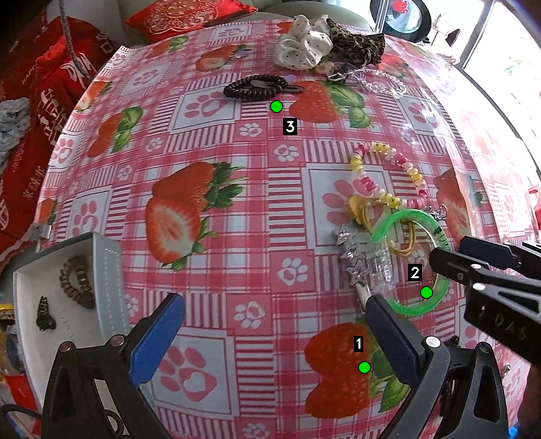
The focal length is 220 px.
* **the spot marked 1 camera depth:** 11.3 cm
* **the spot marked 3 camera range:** 19.4 cm
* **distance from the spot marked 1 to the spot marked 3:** 23.8 cm
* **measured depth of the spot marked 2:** 12.8 cm
